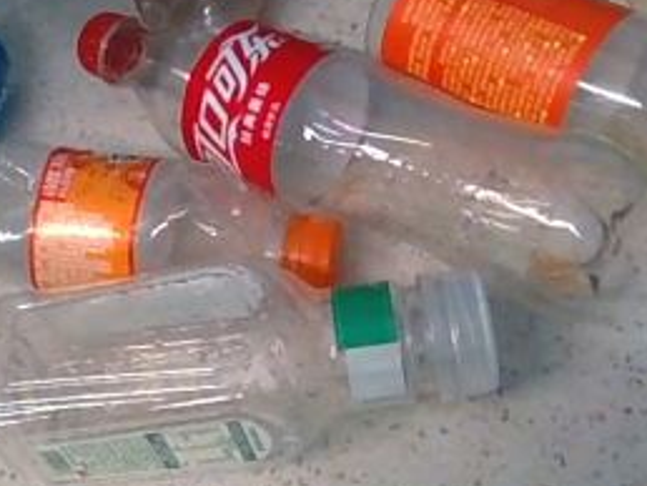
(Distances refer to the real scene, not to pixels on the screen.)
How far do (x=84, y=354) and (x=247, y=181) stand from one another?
99mm

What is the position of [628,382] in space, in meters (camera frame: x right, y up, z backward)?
(0.096, -0.044, -0.334)

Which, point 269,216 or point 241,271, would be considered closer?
point 241,271

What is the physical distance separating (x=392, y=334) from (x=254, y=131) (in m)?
0.096

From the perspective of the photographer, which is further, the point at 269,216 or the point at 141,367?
the point at 269,216

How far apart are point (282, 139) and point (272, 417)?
4.10 inches

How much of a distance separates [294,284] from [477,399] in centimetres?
7.3

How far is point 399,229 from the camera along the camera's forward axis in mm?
354

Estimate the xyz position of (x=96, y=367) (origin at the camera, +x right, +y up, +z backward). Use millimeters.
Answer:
(-71, -39, -301)

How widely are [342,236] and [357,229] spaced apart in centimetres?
2.6

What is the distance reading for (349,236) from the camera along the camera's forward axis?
38.5 cm

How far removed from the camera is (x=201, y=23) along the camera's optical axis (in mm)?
425

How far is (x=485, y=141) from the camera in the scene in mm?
335

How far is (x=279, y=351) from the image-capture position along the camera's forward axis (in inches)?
11.85

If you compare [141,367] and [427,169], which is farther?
[427,169]

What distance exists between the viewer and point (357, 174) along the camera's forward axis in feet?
1.158

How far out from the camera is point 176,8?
0.421m

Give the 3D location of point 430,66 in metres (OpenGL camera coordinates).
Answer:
(0.038, 0.065, -0.370)

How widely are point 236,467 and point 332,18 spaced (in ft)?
0.733

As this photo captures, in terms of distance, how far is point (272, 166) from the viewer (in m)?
0.359

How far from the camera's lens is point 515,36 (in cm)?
35.1
